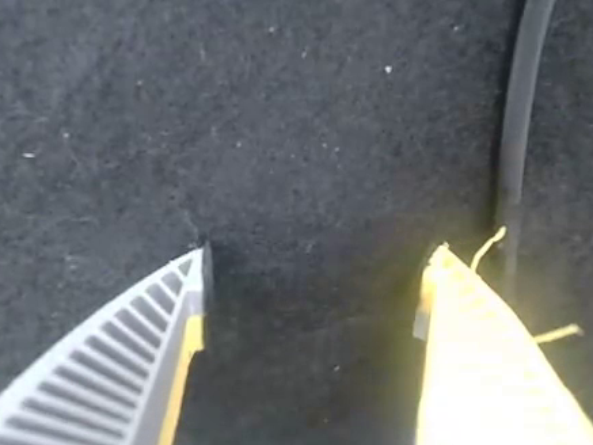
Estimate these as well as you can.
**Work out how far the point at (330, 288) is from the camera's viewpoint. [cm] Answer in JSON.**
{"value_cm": 12.6}

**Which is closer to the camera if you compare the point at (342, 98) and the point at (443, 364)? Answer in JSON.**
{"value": "point at (443, 364)"}

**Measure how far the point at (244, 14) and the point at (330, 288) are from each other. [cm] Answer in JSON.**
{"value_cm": 5.6}

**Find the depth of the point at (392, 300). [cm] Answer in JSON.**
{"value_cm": 12.9}

